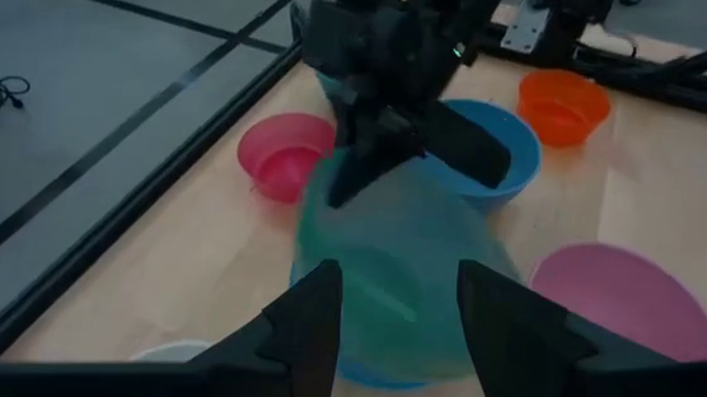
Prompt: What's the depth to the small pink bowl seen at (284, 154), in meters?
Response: 0.530 meters

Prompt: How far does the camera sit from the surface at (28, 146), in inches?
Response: 61.0 inches

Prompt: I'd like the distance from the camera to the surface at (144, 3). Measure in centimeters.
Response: 222.0 centimeters

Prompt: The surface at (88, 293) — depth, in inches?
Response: 16.2 inches

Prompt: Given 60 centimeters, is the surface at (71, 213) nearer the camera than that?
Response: nope

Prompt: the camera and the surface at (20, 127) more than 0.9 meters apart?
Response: yep

